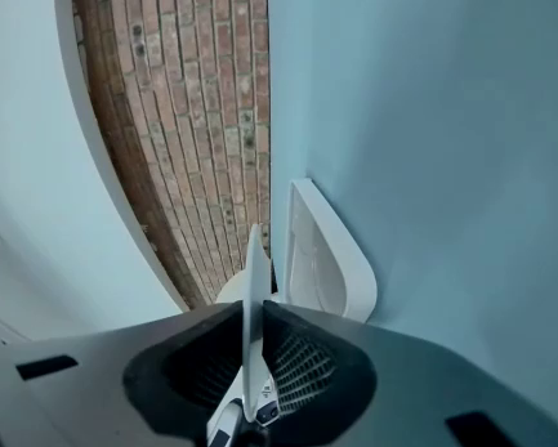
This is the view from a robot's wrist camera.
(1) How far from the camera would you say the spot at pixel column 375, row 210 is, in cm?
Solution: 15.4 cm
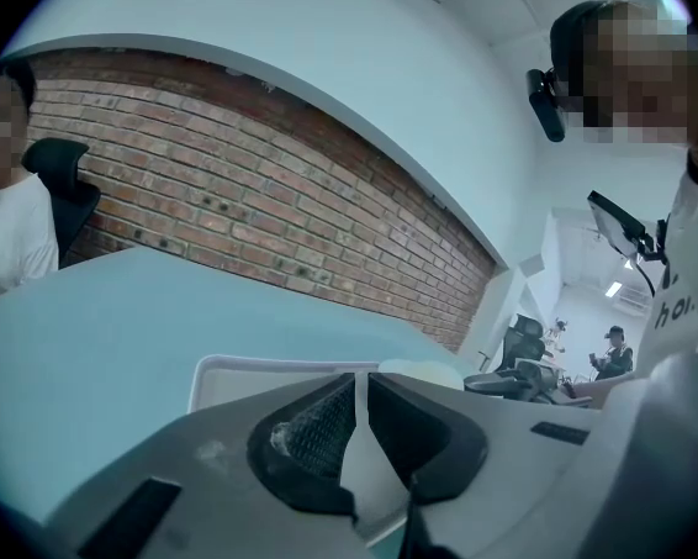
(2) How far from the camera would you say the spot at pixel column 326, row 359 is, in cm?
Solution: 35.1 cm
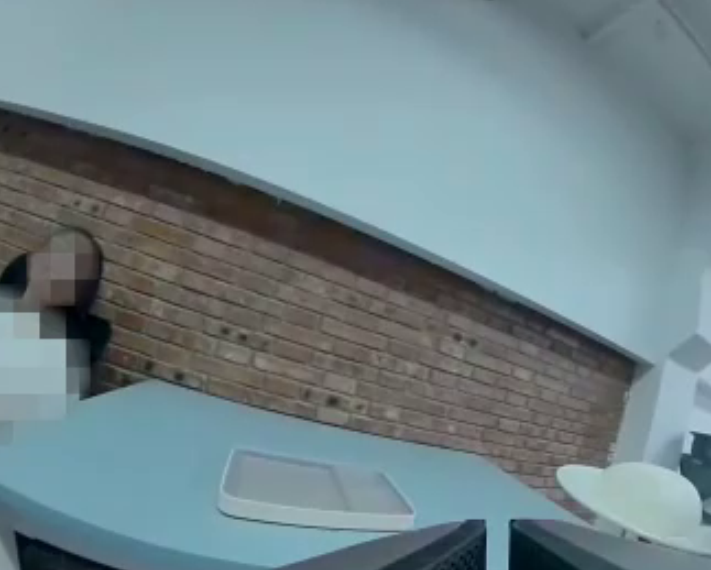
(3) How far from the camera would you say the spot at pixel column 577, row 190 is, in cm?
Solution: 130.9 cm
